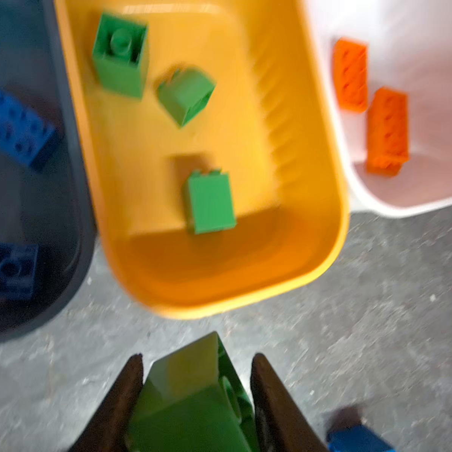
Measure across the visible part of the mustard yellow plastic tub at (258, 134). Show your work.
Real span ≈ 16.2 cm
Opposite edges: (86, 166), (328, 117)
Apparent span = √((328 − 86)² + (166 − 117)²) = 247 px
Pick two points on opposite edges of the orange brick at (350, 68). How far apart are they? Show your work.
Real span ≈ 6.7 cm
Opposite edges: (350, 40), (350, 110)
Apparent span = 110 − 40 = 70 px
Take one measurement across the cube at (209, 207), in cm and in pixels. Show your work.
Real span ≈ 3.9 cm
Opposite edges: (204, 175), (213, 231)
Apparent span = √((213 − 204)² + (231 − 175)²) = 57 px
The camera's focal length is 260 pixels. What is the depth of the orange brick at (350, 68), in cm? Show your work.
Depth = focal length × real span ÷ apparent span = 260 × 6.7 ÷ 70 = 24.9 cm
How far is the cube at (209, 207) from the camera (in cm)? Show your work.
Depth = focal length × real span ÷ apparent span = 260 × 3.9 ÷ 57 = 17.8 cm
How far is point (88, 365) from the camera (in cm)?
19.3
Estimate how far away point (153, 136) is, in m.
0.21
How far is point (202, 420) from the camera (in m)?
0.06
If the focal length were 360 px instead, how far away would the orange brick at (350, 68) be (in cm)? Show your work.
Depth = focal length × real span ÷ apparent span = 360 × 6.7 ÷ 70 = 34.5 cm
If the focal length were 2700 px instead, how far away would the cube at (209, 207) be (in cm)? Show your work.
Depth = focal length × real span ÷ apparent span = 2700 × 3.9 ÷ 57 = 184.7 cm
